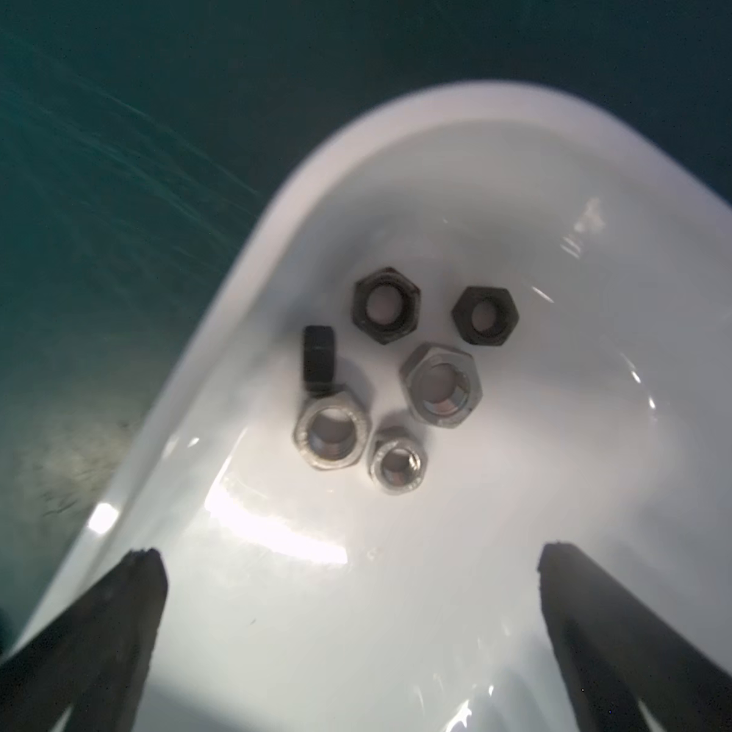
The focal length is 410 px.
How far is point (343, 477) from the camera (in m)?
0.146
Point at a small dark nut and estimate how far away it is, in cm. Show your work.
Location: (318, 362)
Edges: (319, 326), (319, 395)
Size in pixels = 395 - 326 = 69 px
Real size ≈ 2.2 cm
Distance = focal length × real size / size in pixels = 410 × 2.2 / 69 = 13.1 cm
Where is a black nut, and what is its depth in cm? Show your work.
Location: (396, 326)
Edges: (360, 280), (411, 331)
Size in pixels = √((411 - 360)² + (331 - 280)²) = 72 px
Real size ≈ 2.2 cm
Distance = focal length × real size / size in pixels = 410 × 2.2 / 72 = 12.5 cm
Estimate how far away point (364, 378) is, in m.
0.141
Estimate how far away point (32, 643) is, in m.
0.065
